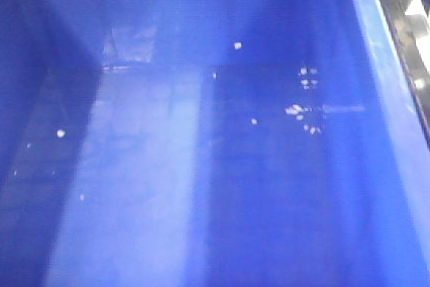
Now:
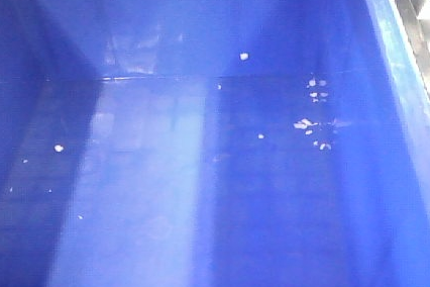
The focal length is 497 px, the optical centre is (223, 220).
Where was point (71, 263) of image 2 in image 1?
[73, 240]
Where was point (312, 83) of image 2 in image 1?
[303, 71]
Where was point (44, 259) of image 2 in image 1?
[48, 237]
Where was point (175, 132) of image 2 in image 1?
[171, 118]
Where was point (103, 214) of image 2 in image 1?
[103, 195]
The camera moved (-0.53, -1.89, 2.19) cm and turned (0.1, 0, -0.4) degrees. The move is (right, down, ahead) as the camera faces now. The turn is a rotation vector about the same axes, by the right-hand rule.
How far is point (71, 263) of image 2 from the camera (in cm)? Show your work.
Same point in image 1: (73, 240)
Lens distortion: small
With the camera's turn undone = (73, 240) rotated by (-0.1, 0, 0.4) degrees = (73, 240)
Shift in y = 240 - 263 = -23 px
Pixels from centre = 240 - 220 = 20 px
Depth = (focal length * move down - pixels from centre * move ahead) / shift = (497 * (-1.89) - 20 * 2.19) / (-23) = (-939.33 - 43.8) / (-23) = -983.13 / (-23) = 42.7 cm
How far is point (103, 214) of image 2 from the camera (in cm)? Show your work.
Same point in image 1: (103, 195)
Lens distortion: small
With the camera's turn undone = (103, 195) rotated by (-0.1, 0, 0.4) degrees = (103, 195)
Shift in y = 195 - 214 = -19 px
Pixels from centre = 195 - 220 = -25 px
Depth = (focal length * move down - pixels from centre * move ahead) / shift = (497 * (-1.89) - (-25) * 2.19) / (-19) = (-939.33 - (-54.75)) / (-19) = -884.58 / (-19) = 46.6 cm
